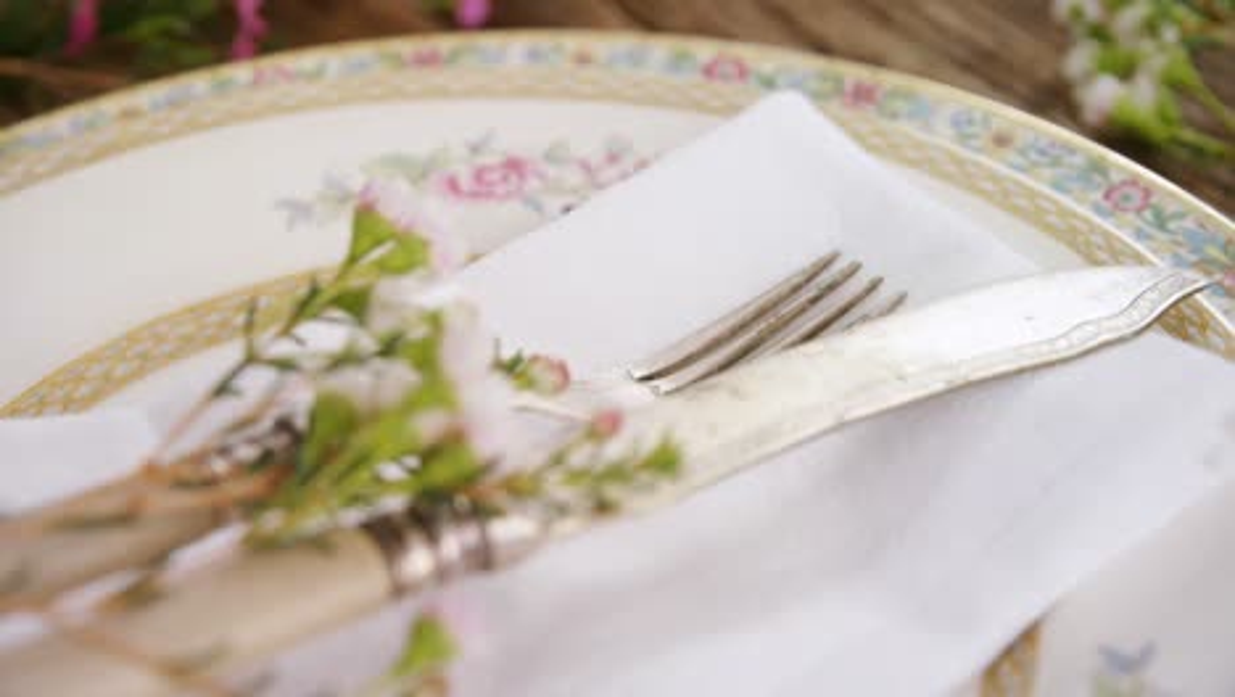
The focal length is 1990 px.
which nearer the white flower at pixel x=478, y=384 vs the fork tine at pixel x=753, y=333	The white flower.
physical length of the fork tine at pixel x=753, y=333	48 millimetres.
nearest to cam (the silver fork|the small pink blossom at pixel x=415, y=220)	The small pink blossom.
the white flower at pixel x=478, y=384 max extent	23 millimetres.
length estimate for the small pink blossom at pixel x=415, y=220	20 millimetres.
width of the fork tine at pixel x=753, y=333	5 millimetres.
